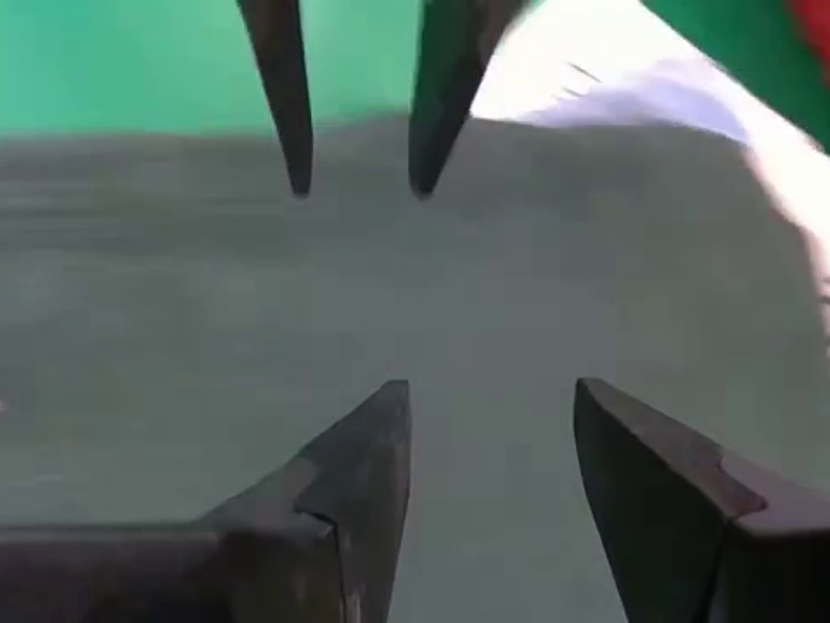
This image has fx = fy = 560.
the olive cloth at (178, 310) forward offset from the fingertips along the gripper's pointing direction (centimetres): 14
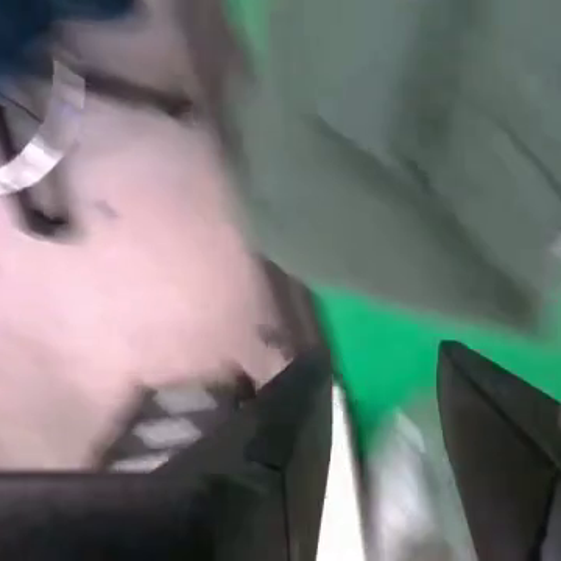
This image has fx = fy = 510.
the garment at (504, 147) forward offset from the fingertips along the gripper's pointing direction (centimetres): 13
